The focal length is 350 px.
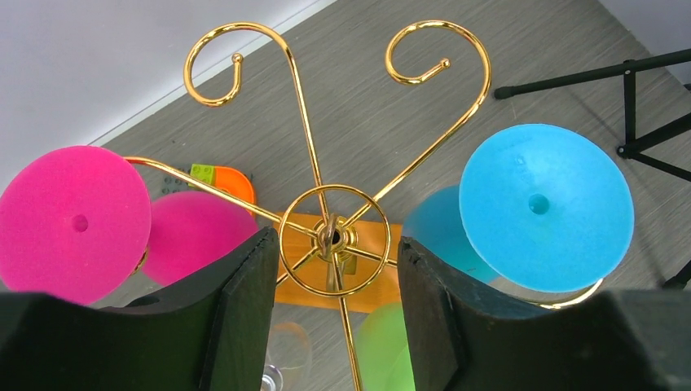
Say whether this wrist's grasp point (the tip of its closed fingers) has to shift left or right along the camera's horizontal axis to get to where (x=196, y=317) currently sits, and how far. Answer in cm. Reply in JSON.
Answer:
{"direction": "left", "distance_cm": 2.3}

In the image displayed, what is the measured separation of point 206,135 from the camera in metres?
0.532

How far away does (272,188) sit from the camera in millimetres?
513

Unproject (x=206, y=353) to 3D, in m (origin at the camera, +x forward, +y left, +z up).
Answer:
(0.067, 0.027, -0.030)

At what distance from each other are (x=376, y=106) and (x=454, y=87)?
0.410ft

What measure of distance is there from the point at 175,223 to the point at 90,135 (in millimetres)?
419

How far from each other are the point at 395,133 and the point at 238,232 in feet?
1.066

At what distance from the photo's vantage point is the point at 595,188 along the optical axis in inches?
6.10

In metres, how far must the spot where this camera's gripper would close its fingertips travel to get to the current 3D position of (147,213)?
0.092

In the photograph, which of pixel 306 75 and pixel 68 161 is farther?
pixel 306 75

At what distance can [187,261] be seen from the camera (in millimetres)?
233

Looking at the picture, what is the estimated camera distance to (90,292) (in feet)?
0.505

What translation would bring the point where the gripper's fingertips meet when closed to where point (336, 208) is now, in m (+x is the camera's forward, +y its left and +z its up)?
(0.356, 0.009, 0.001)

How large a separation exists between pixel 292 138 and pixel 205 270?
17.61 inches

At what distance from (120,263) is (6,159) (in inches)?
19.23

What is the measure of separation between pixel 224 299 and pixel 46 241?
0.140m

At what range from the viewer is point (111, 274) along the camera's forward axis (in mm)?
157

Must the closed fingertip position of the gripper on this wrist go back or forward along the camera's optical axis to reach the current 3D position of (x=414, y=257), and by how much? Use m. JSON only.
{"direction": "back", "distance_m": 0.040}

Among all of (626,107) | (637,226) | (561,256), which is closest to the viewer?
(561,256)

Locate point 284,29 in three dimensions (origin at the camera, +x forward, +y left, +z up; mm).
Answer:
(569, 98, 270)

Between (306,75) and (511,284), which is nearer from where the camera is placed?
(511,284)

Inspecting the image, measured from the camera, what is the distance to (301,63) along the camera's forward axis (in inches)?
21.81

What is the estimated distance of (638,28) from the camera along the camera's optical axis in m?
0.555

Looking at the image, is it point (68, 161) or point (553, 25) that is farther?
point (553, 25)

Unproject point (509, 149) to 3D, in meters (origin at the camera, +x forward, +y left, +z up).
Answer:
(0.161, -0.075, 0.021)

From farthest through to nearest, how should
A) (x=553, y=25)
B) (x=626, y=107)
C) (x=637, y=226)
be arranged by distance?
(x=553, y=25)
(x=637, y=226)
(x=626, y=107)

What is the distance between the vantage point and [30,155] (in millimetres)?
496
